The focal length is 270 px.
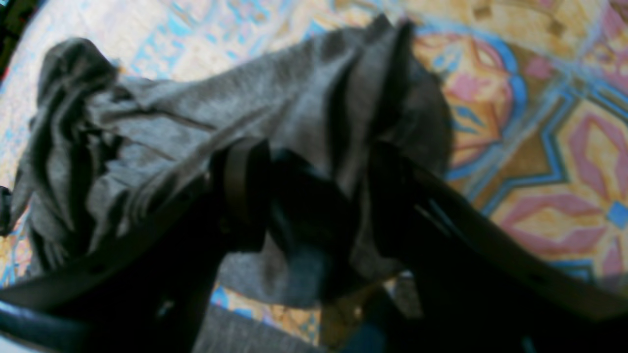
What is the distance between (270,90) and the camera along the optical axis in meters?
0.154

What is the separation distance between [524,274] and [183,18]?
1.110 ft

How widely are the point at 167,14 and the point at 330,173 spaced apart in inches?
11.83

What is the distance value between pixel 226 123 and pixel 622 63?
18.2cm

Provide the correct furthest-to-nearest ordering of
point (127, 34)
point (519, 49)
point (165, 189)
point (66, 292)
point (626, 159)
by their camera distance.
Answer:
point (127, 34) > point (165, 189) > point (519, 49) > point (626, 159) > point (66, 292)

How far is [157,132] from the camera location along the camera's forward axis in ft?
0.616

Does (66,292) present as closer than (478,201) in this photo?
Yes

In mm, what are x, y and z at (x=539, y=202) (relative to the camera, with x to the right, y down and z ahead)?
(86, 10, 101)

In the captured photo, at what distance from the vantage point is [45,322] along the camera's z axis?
0.137 feet

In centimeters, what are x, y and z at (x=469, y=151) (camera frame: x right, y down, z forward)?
(6.8, -1.1, 11.8)

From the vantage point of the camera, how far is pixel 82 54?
25.3 centimetres

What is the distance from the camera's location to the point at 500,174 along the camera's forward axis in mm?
110

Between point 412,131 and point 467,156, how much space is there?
0.093 ft

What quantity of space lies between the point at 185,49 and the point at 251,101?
0.152 m

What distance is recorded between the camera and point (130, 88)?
0.712 ft

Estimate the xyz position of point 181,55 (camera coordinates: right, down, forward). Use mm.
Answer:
(-127, -116, 257)

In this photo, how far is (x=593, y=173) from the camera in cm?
9.6

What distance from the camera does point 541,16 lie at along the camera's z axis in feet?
0.394

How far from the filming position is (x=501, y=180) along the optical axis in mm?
109

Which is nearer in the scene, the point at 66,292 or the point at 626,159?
the point at 66,292

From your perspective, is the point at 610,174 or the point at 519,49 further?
the point at 519,49

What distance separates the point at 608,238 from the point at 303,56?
0.148 m

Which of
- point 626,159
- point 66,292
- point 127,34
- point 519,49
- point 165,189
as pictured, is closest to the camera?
point 66,292
